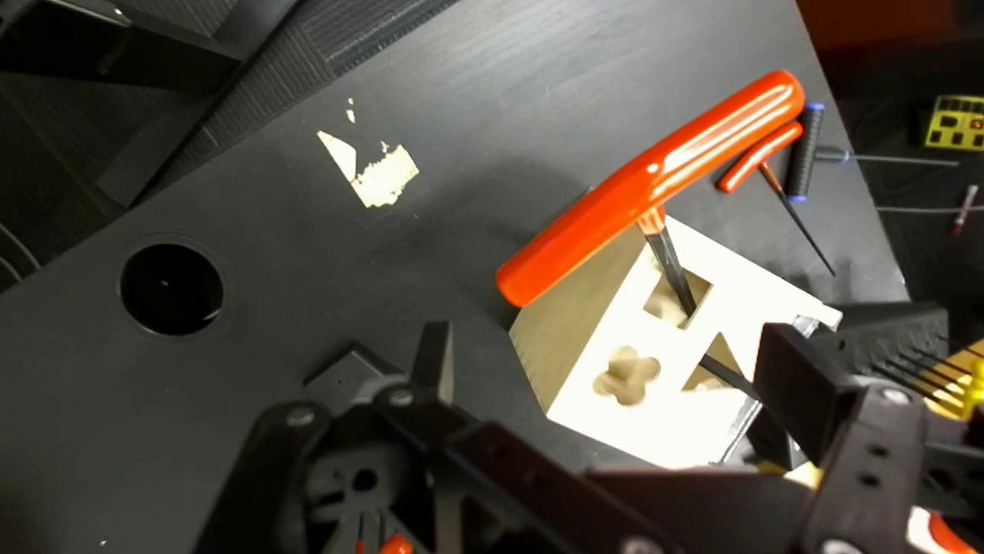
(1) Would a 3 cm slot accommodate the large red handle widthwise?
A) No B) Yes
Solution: B
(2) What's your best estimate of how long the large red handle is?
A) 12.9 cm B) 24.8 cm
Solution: A
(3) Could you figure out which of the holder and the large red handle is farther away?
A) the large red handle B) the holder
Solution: B
